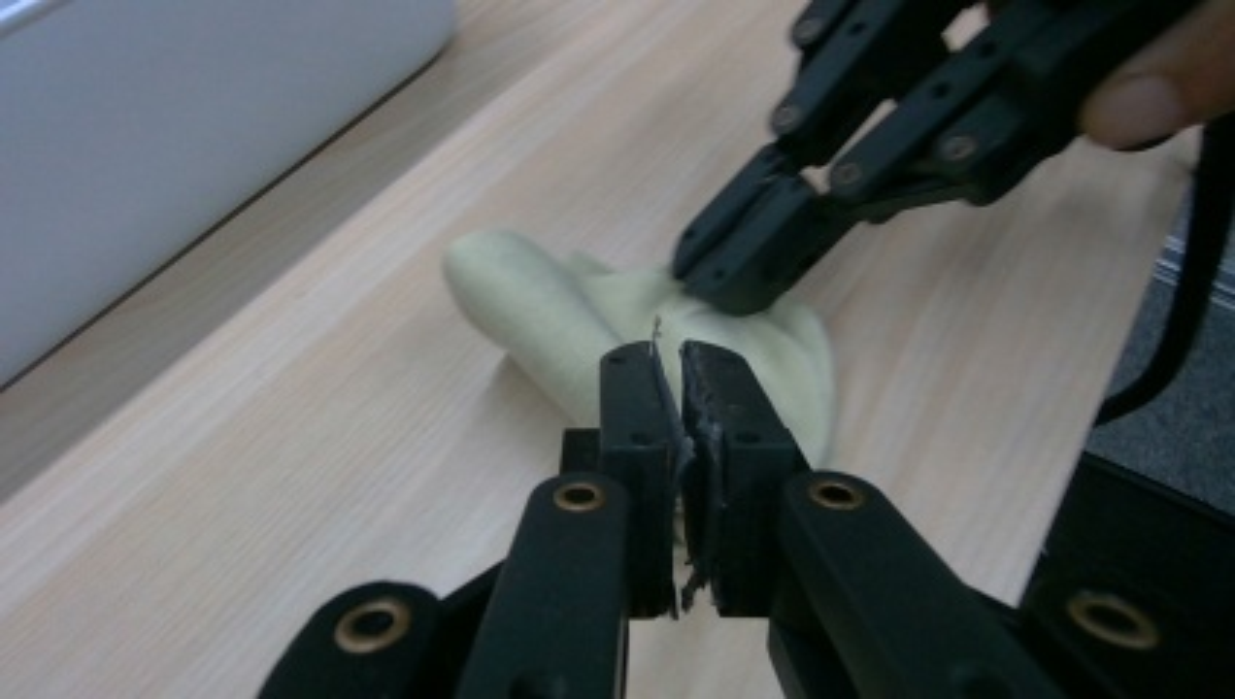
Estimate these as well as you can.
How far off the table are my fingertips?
6 cm
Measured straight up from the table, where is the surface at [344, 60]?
3 cm
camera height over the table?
16 cm
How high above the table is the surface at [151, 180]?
3 cm
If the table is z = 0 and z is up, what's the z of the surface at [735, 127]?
0 cm
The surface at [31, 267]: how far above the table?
3 cm
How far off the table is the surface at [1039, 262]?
0 cm
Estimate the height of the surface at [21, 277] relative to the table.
3 cm
